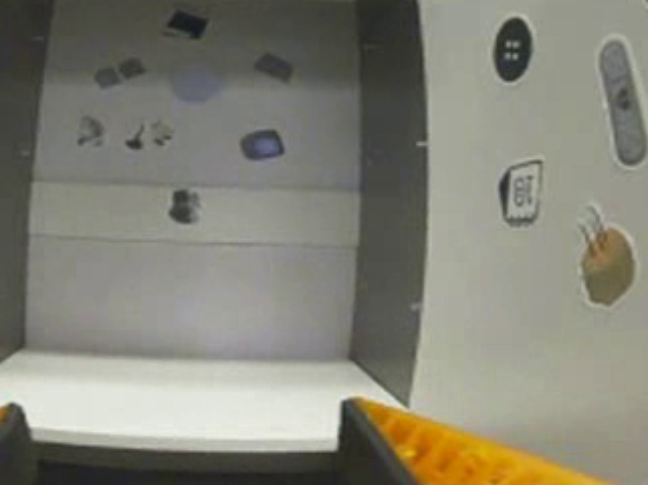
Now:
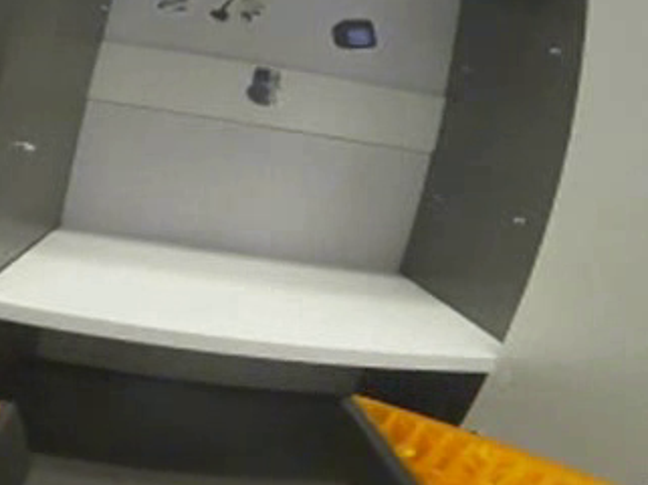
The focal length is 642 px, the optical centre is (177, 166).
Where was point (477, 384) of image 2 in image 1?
hidden
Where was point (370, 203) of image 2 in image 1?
[304, 298]
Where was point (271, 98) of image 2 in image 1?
[193, 215]
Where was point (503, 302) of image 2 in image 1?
[407, 385]
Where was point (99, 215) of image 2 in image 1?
[56, 335]
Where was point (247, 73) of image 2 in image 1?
[167, 196]
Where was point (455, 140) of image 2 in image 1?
[367, 229]
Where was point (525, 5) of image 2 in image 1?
[399, 95]
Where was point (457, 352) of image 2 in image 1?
hidden
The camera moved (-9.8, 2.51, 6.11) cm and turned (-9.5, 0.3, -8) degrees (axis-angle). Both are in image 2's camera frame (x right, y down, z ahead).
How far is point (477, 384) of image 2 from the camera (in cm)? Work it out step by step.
Match in image 1: hidden, so can't triangulate
Estimated depth ≈ 45.1 cm
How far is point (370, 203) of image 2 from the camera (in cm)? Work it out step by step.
Match in image 1: (304, 298)
Lens distortion: too large to triangulate
Estimated depth ≈ 77.2 cm
